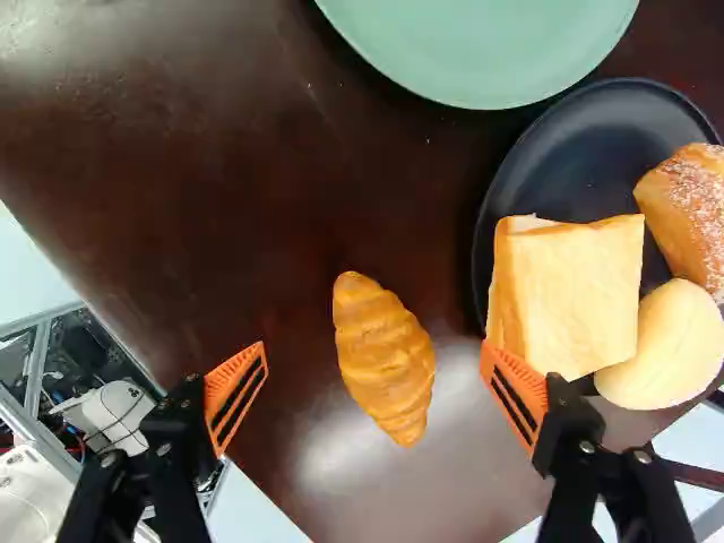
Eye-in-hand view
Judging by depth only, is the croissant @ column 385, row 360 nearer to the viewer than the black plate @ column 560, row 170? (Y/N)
Y
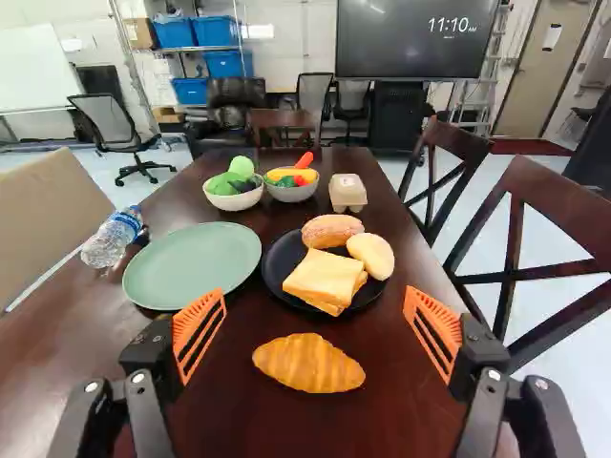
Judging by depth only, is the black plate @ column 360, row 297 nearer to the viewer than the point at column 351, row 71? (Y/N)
Y
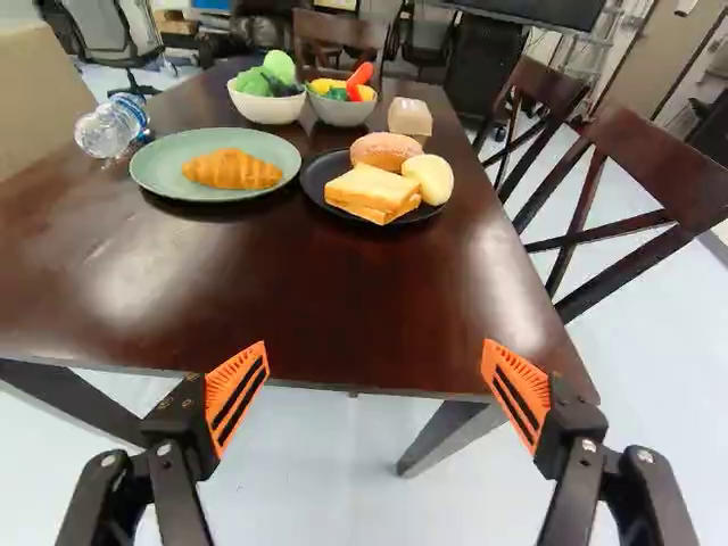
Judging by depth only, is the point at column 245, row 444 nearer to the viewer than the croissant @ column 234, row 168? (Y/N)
N
